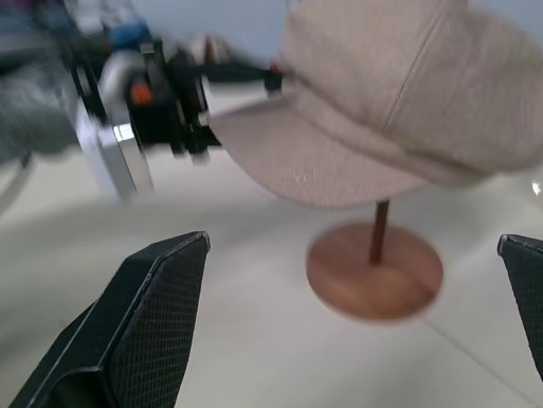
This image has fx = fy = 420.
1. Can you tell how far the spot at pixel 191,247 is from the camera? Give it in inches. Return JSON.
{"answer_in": 4}
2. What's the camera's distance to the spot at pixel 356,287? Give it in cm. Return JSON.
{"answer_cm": 40}
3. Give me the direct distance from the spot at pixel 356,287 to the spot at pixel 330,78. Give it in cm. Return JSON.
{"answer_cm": 21}
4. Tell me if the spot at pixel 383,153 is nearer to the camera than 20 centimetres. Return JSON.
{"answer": false}
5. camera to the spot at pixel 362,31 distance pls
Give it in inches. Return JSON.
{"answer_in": 10}
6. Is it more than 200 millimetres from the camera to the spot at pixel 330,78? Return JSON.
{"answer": true}
